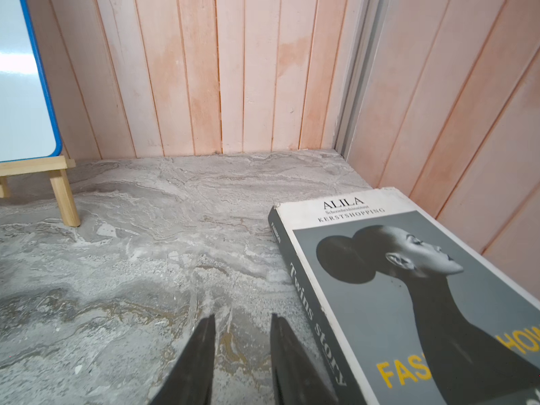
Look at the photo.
Operator: In this picture, how far from the camera is pixel (118,279)? In cm, please. A rough figure will do. Write numbers in words.
Robot: twenty-three centimetres
Operator: Please tell me the depth of pixel (311,265) as seen from the camera. In cm, please. A rough figure will do. Write numbers in words.
Robot: twenty-two centimetres
Operator: Please determine whether pixel (53,160) is closer to the camera than pixel (361,105). (Y/N)
Robot: Y
Operator: what is distance of pixel (52,291) to the camera
In cm, please. A rough figure will do. Write numbers in words.
Robot: twenty-one centimetres
Operator: Tell me how far into the scene pixel (457,151) sits, measured from the camera. In cm, please. A rough figure will do. Write numbers in words.
Robot: thirty-two centimetres
Operator: Depth to pixel (3,206), please. In cm, please. A rough figure will do. Write numbers in words.
Robot: thirty-one centimetres
Operator: In the actual world, pixel (361,105) is how far from pixel (118,279)? In cm, please. A rough figure will do. Write numbers in words.
Robot: fifty-two centimetres
